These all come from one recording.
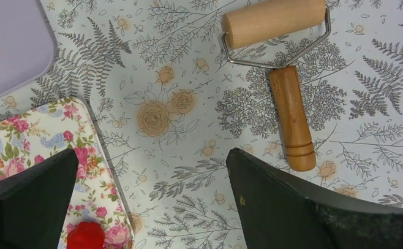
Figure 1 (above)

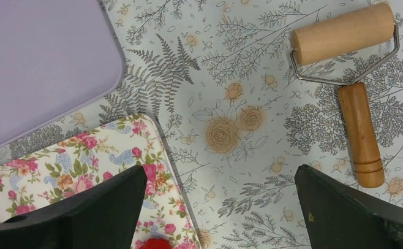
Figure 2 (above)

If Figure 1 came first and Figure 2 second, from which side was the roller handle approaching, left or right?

left

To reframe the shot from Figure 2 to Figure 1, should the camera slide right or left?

right

